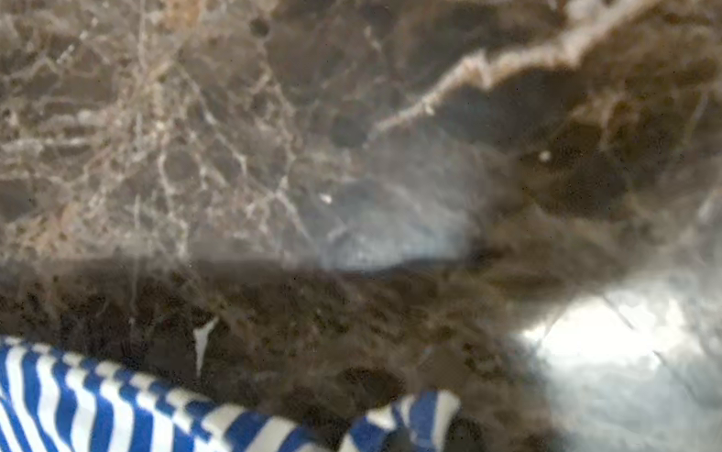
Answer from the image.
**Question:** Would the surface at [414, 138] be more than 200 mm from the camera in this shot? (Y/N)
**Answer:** N

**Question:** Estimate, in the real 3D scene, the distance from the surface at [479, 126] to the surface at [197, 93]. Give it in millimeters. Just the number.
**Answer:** 50

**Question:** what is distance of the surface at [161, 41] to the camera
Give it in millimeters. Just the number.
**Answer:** 105

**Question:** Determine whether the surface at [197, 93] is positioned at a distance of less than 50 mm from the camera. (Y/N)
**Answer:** N

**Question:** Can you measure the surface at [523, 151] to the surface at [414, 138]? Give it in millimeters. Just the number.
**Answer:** 17

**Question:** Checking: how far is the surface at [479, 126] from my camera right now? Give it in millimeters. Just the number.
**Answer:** 90

